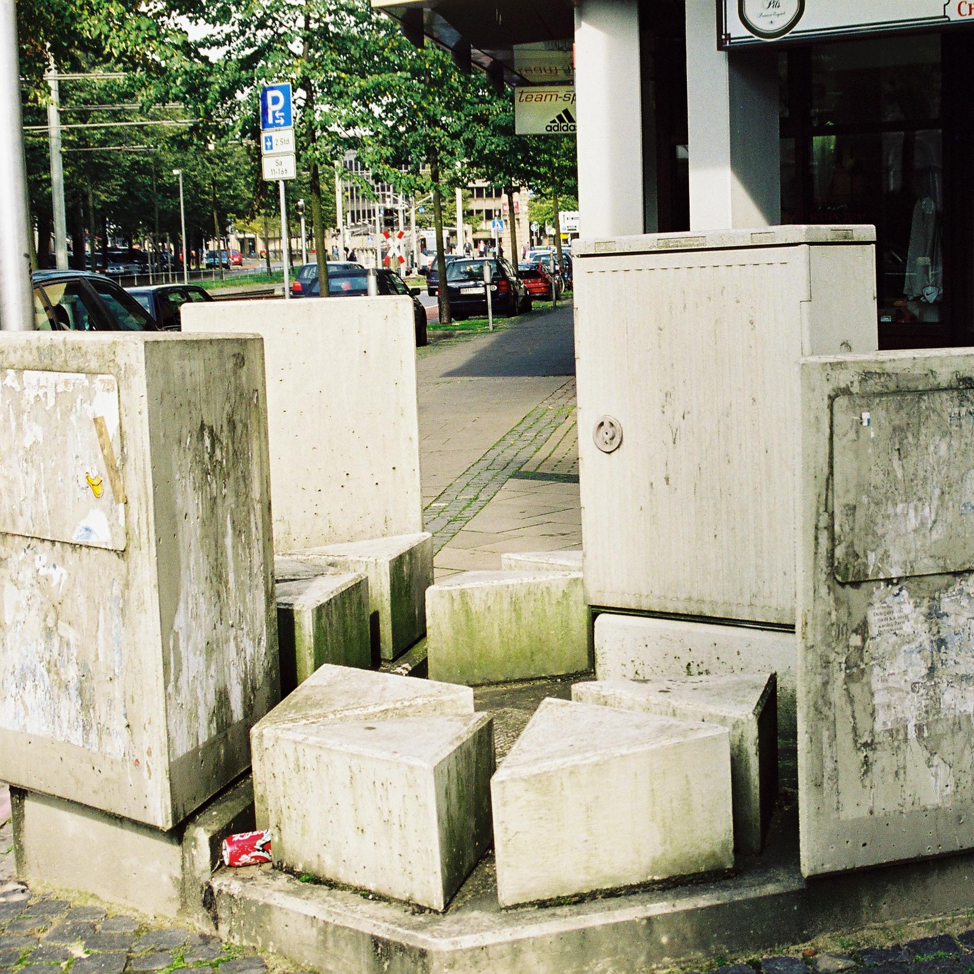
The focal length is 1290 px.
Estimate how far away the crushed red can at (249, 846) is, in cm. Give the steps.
Endpoints: (222, 853), (270, 845)
Real span ≈ 12.1 cm
Span in the image = √((270 − 222)² + (853 − 845)²) = 49 px
Distance from the camera = focal length × real span / span in the image = 1290 × 12.1 / 49 = 318.6 cm
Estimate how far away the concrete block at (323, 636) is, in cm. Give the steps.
Endpoints: (283, 559), (283, 697)
Real span ≈ 43.3 cm
Span in the image = 697 − 559 = 138 px
Distance from the camera = focal length × real span / span in the image = 1290 × 43.3 / 138 = 404.8 cm
